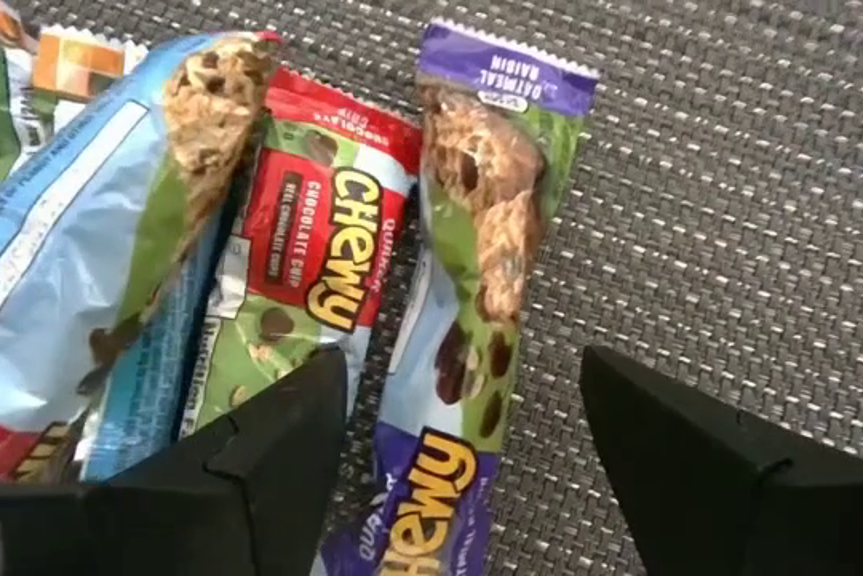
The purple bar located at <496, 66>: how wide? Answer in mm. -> 12 mm
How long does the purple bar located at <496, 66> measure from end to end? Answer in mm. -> 42 mm
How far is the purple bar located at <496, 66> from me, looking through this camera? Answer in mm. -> 118 mm
